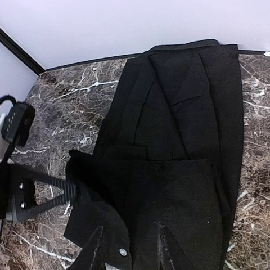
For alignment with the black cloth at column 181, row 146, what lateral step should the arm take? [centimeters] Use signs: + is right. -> 7.6
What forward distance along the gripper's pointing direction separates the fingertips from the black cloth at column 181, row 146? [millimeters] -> 191
